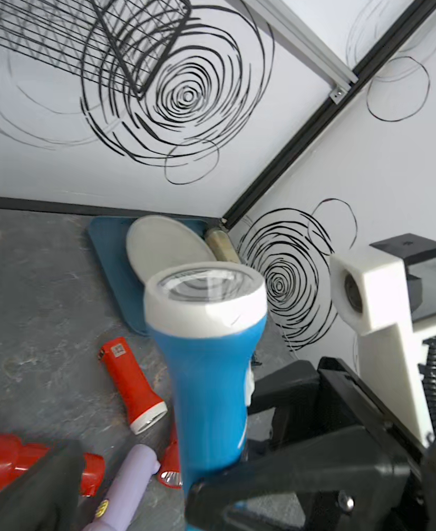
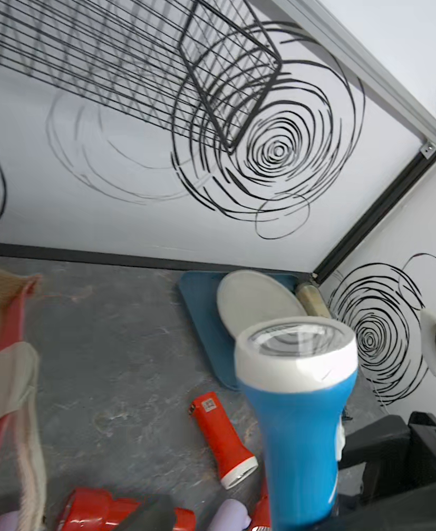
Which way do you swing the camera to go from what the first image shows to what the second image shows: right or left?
left

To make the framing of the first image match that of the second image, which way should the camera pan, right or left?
left

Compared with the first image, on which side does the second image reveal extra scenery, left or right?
left

